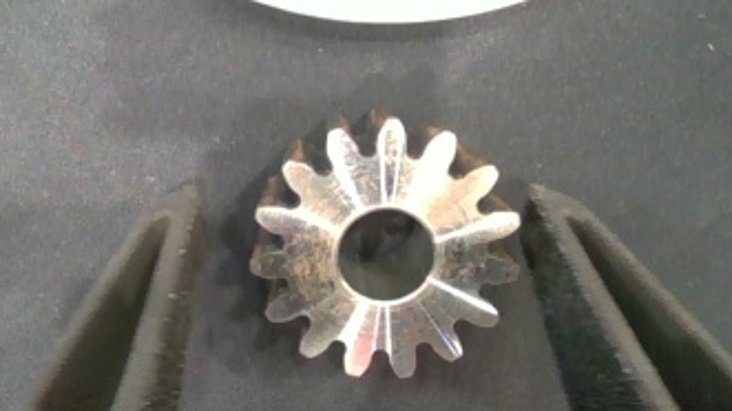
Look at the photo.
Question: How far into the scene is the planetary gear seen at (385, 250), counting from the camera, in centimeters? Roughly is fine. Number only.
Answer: 12

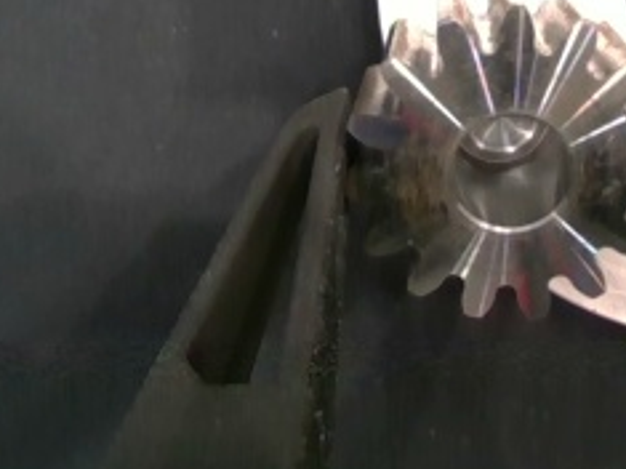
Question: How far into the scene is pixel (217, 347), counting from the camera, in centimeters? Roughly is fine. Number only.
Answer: 9

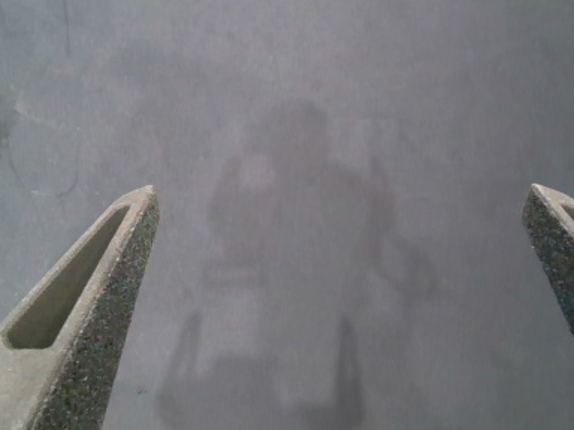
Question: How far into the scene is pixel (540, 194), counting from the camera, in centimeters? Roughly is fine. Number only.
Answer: 12

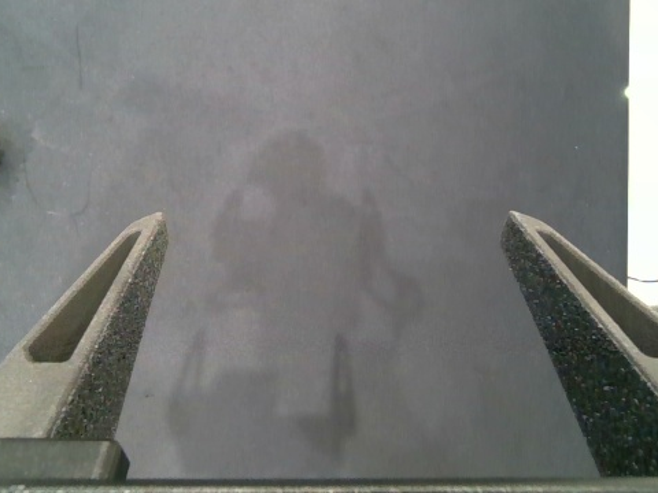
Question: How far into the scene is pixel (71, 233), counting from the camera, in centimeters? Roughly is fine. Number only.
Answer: 31

